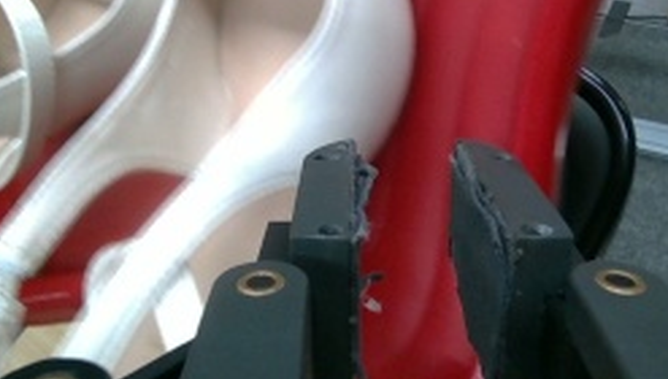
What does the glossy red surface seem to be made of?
Smooth, shiny plastic or leather-like material.

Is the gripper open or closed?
The gripper is open.

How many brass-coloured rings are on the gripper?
There are two brass-coloured rings on the gripper.

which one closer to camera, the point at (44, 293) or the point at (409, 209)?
the point at (409, 209)

